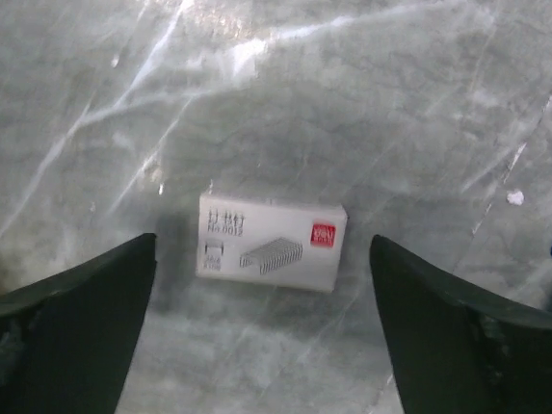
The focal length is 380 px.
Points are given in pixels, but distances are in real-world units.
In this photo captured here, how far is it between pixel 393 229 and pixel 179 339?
105 mm

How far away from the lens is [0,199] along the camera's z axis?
0.495 ft

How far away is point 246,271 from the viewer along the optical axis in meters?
0.144

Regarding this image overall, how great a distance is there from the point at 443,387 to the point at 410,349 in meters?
0.021

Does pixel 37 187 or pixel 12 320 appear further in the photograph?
pixel 37 187

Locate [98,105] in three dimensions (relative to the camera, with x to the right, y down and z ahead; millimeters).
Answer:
(-67, -38, 141)

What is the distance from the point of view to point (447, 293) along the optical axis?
3.43 inches

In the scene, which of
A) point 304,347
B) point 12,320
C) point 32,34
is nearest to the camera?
point 12,320

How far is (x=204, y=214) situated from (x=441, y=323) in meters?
0.085

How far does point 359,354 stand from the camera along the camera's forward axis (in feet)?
0.570

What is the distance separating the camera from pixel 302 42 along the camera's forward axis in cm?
13.5

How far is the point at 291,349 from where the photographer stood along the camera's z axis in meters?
0.173

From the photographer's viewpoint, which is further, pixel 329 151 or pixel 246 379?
pixel 246 379

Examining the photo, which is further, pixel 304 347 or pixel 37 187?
pixel 304 347

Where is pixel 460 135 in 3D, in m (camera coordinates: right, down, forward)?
(0.072, -0.028, 0.145)

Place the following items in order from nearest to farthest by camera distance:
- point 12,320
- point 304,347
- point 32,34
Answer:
point 12,320, point 32,34, point 304,347

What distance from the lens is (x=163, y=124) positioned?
0.469 feet

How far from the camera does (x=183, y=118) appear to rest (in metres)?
0.143

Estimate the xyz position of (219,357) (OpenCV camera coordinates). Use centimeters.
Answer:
(-2.6, 6.8, 17.4)

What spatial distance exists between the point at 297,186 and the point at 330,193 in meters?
0.014

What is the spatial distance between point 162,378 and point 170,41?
5.76 inches

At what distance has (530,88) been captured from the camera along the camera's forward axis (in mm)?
141

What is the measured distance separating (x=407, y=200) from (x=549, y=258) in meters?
0.068
